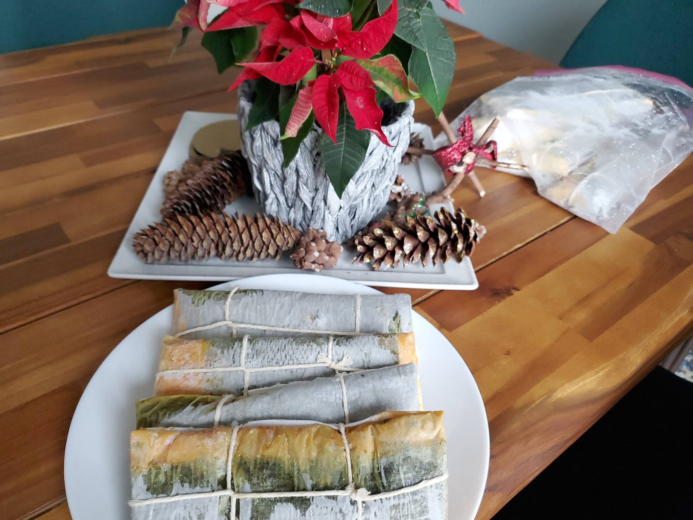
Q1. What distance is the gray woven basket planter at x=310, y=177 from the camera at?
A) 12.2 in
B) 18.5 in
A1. B) 18.5 in

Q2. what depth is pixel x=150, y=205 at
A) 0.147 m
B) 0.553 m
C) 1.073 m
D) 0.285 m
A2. B) 0.553 m

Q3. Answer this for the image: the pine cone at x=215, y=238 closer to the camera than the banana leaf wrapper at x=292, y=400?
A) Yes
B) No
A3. B) No

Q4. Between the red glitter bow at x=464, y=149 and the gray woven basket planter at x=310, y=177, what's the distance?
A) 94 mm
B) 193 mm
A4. B) 193 mm

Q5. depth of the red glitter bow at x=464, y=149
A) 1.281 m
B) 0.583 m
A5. B) 0.583 m

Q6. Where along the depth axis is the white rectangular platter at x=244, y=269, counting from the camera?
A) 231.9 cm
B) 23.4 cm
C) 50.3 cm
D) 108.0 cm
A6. C) 50.3 cm

